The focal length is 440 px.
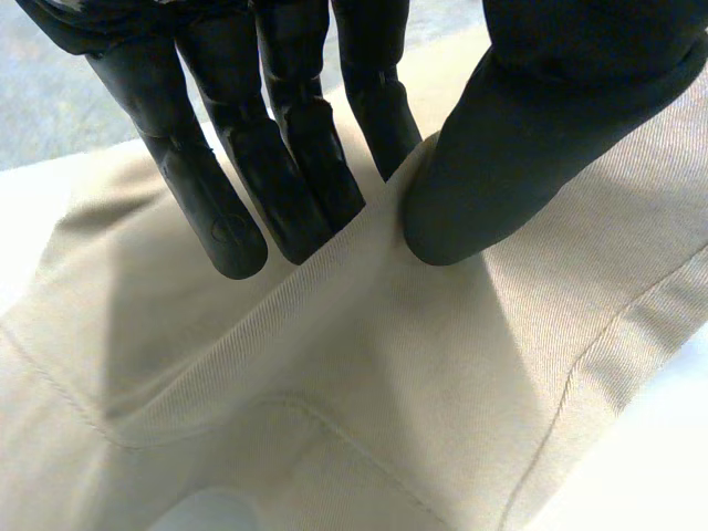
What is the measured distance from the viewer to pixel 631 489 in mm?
295

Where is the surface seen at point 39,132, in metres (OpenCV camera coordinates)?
(-0.455, -0.198, 0.620)

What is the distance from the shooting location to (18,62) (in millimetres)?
577

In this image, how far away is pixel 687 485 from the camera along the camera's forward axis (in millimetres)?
299

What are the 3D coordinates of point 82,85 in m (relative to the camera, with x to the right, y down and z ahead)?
(-0.389, -0.262, 0.614)

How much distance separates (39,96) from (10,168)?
0.114 meters

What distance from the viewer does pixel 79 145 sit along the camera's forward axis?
2.119 feet

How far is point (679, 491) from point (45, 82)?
82.8 cm

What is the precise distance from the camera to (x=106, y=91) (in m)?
0.628

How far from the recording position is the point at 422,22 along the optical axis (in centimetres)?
76.2

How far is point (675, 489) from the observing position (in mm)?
297

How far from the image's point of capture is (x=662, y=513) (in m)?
0.285

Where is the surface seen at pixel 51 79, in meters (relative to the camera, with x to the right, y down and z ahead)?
(-0.422, -0.265, 0.598)

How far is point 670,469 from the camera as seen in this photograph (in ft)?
1.002
